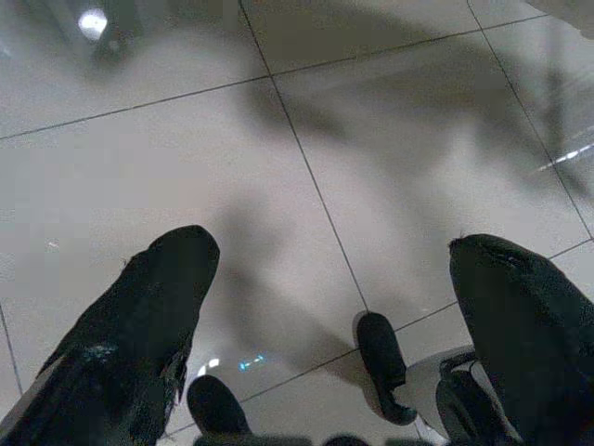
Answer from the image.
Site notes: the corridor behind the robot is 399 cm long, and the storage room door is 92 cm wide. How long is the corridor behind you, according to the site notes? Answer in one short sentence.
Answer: The corridor behind me is 399 cm long.
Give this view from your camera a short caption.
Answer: Open gripper above a glossy tiled floor
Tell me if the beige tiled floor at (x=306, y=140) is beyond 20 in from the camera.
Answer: Yes.
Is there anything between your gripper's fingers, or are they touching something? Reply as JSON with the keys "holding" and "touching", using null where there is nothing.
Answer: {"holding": null, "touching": null}
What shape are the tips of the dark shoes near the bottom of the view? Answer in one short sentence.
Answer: The tips of the shoes are rounded.
